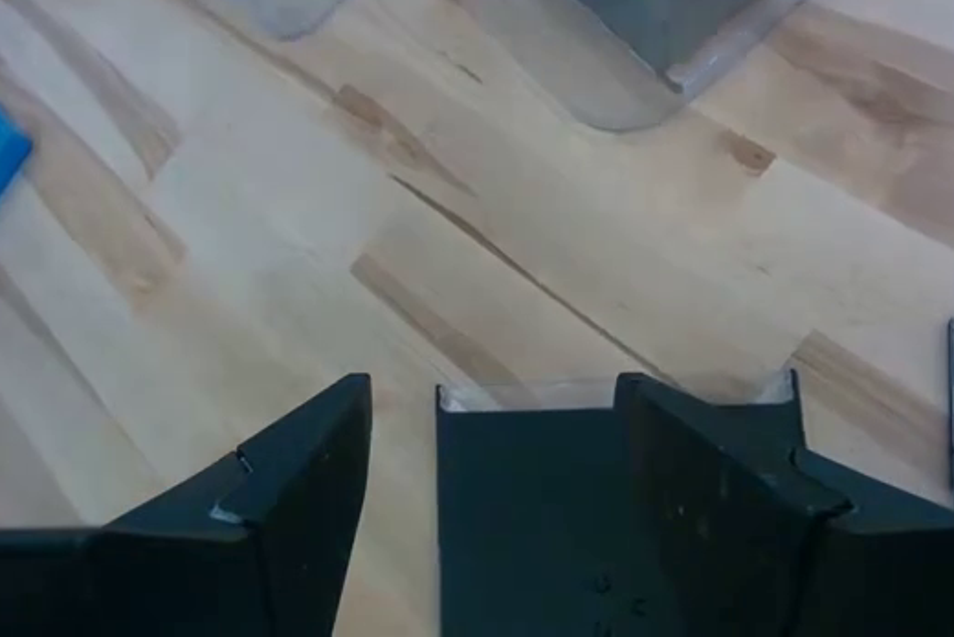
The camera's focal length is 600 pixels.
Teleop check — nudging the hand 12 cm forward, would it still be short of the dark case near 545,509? no
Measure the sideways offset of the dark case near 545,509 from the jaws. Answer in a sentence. The sideways correction needed to align the end effector with the dark case near 545,509 is 2.2 cm right.
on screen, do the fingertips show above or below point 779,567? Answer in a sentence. The fingertips appear above point 779,567 in the image.
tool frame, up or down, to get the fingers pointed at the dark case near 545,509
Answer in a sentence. For pointing at the dark case near 545,509, the required vertical shift in the tool frame is down.
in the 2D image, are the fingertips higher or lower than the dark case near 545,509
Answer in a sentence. The fingertips are higher in the 2D image.
